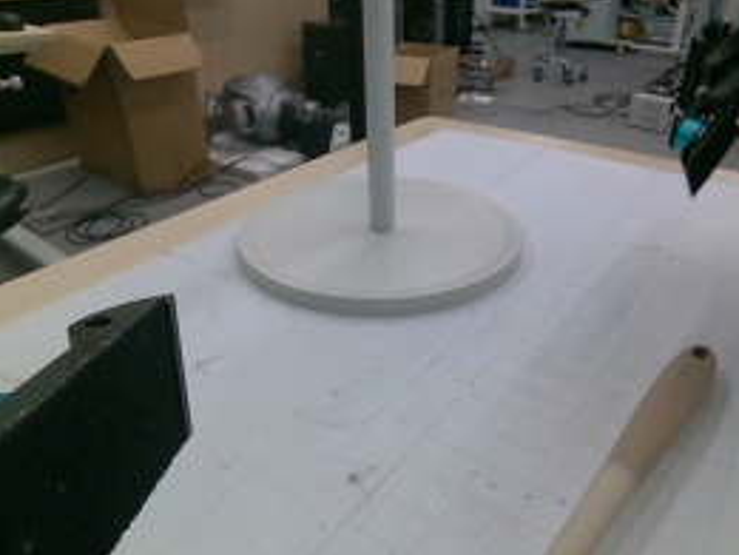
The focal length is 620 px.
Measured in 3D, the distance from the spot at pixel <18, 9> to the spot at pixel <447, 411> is 2.57 m.
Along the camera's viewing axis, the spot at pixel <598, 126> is 2.90 m out.
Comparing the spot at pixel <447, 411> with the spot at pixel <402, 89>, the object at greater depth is the spot at pixel <402, 89>.
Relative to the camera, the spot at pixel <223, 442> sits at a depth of 0.29 m.
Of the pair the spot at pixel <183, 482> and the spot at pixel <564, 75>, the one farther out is the spot at pixel <564, 75>.
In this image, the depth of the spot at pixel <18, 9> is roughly 2.29 m.
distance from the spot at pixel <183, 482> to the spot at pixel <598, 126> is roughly 3.00 m
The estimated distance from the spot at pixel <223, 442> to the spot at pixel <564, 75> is 3.75 m.
